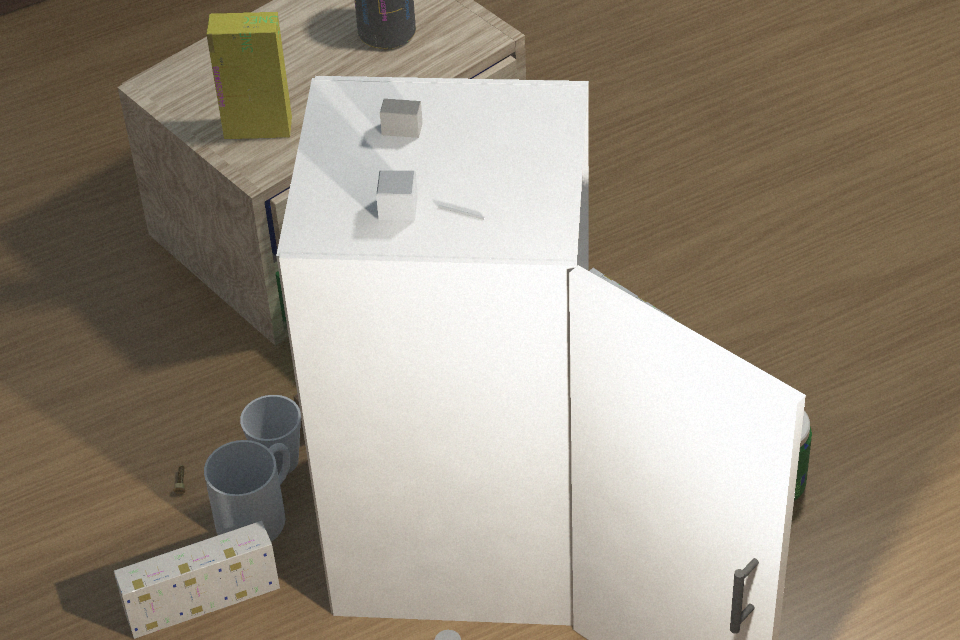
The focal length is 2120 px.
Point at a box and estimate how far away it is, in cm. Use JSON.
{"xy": [249, 75], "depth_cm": 274.1}
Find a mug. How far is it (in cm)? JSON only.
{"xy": [244, 477], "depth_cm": 273.7}
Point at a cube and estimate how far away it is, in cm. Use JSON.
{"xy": [397, 195], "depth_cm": 217.6}
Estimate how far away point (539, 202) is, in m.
2.214
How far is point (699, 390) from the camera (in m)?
2.109
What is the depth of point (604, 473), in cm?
232.8
